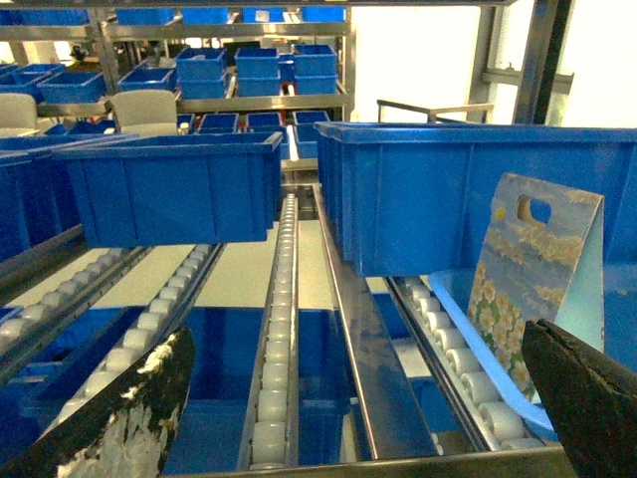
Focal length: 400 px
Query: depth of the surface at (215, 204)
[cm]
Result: 66.9 centimeters
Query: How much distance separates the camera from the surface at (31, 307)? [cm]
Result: 46.4 centimeters
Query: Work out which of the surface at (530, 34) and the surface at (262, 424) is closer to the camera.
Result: the surface at (262, 424)
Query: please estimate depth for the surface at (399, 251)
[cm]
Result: 46.4 centimeters
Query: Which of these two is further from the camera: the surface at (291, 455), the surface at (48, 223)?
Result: the surface at (48, 223)
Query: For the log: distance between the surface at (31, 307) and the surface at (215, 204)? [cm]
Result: 29.6 centimeters
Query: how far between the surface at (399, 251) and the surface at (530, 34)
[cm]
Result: 67.6 centimeters
